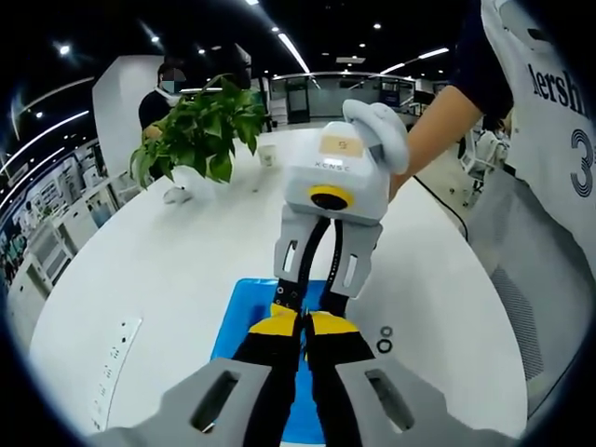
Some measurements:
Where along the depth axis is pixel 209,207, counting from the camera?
49.3 cm
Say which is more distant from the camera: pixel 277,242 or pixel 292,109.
pixel 292,109
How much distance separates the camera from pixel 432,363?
14.1 cm
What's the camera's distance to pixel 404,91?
440.1 cm
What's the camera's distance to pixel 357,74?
455.0 cm
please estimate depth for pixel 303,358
17.4 cm
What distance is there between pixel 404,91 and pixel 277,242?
670.4 cm
